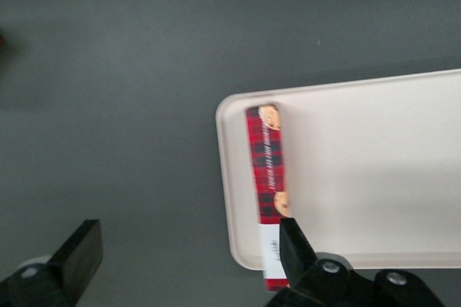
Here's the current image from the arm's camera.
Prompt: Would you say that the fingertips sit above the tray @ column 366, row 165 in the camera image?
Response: No.

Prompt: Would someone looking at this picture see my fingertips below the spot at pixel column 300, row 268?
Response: No.

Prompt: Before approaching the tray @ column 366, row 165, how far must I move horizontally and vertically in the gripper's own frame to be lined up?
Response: It's 22 cm to the right and 5 cm down.

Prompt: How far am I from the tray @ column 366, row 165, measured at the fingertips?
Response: Estimated at 33 cm.

